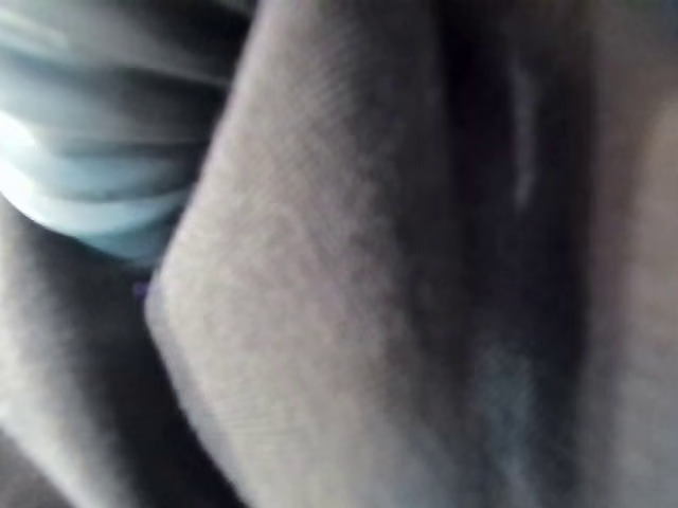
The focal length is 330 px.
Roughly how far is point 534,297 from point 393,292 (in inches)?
0.80

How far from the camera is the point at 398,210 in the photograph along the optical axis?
4.0cm

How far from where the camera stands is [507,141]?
0.198ft

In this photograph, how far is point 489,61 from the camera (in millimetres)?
54

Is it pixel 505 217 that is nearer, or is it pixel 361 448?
pixel 361 448

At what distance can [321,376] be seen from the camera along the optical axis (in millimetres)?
42

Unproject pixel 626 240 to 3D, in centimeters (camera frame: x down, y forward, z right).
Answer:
(-0.4, 4.0, 3.6)

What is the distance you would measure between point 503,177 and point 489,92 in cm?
1.5

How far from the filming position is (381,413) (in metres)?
0.04

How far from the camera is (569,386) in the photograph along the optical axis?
0.04 meters

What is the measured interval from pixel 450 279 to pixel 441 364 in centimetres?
1.1

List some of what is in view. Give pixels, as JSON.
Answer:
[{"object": "cloth", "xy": [371, 264]}]

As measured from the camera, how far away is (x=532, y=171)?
0.198 feet

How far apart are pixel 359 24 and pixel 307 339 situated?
3.8cm

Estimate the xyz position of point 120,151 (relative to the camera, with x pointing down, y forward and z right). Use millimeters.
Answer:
(-22, 63, -38)

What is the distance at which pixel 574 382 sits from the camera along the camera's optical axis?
44 mm

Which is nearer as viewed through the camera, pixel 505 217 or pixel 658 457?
pixel 658 457

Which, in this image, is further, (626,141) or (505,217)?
(505,217)
